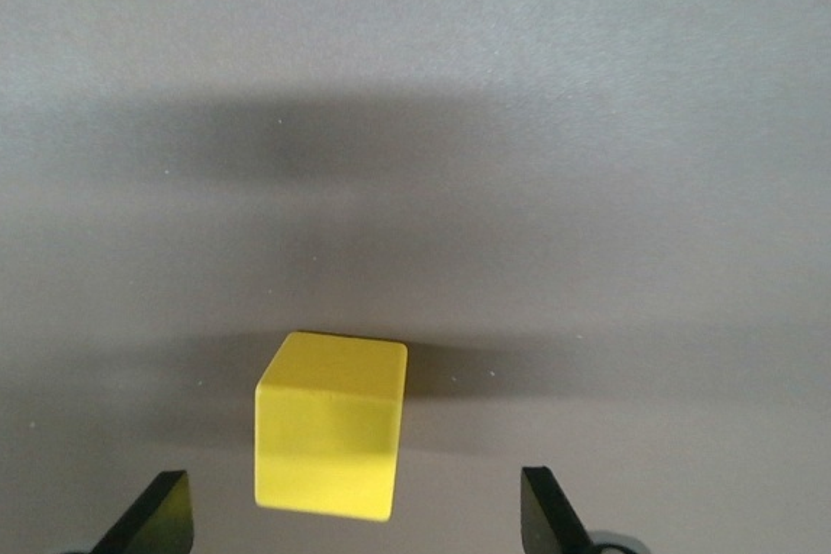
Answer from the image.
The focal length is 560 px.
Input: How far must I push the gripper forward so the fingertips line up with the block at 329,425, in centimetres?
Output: 3.3
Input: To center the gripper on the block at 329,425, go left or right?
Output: left
